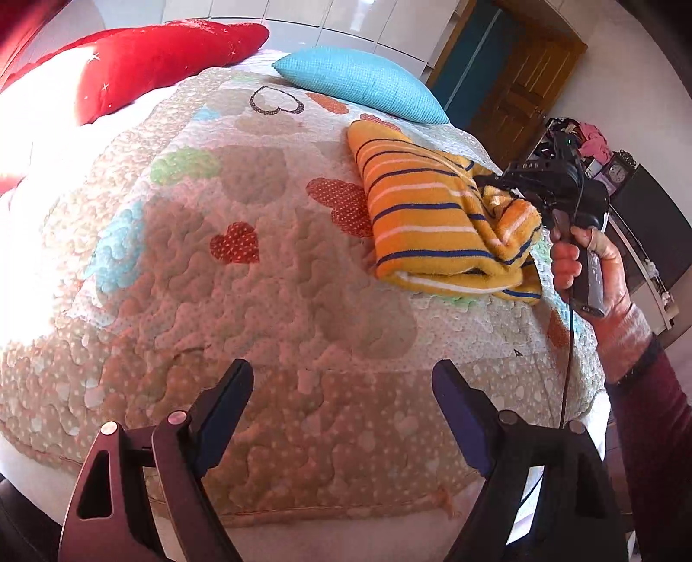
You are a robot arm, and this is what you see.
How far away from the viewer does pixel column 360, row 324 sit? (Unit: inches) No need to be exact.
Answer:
7 inches
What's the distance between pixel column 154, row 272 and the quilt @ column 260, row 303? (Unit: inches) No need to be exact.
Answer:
3 inches
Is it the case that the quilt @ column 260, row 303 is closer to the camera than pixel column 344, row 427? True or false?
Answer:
False
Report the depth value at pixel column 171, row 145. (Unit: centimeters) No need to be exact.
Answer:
24 centimeters
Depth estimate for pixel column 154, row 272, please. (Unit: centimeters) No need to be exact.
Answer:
16 centimeters
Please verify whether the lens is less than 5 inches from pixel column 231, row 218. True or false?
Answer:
False
